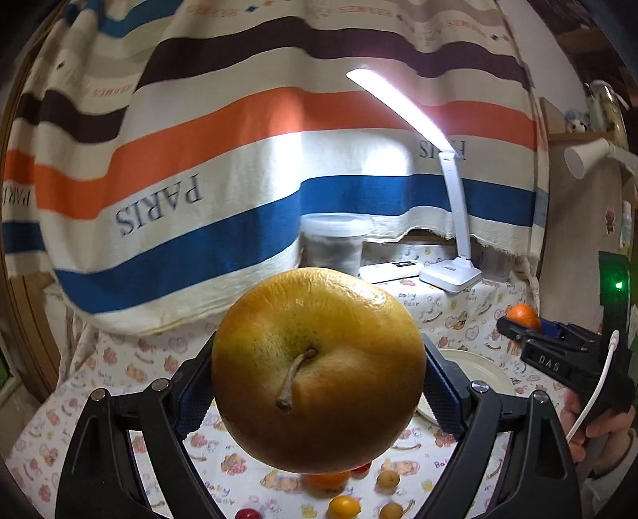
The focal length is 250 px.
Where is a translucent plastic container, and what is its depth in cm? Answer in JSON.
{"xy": [333, 236], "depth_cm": 32.8}
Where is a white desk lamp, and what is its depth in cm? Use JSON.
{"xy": [455, 274], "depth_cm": 38.0}
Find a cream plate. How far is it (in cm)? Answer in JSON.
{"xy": [473, 365], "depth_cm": 35.9}
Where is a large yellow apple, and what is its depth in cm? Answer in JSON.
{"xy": [319, 357], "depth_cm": 7.0}
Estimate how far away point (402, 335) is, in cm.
7.4
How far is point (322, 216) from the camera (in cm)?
34.9
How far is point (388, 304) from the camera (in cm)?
8.3
